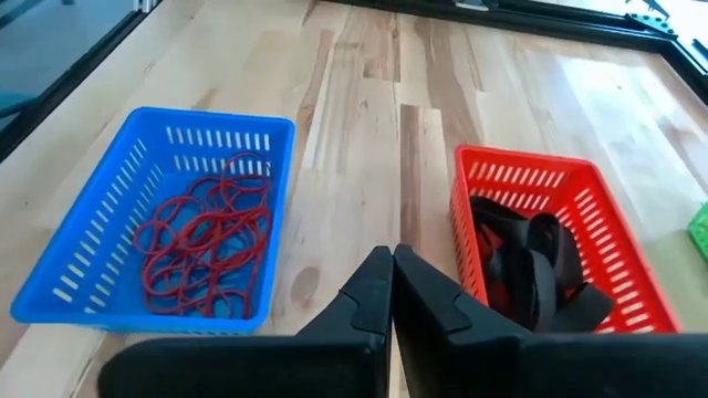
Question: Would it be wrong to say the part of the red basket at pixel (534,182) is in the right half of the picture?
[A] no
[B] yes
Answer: A

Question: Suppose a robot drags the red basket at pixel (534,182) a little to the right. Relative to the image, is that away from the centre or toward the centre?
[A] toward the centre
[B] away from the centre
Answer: B

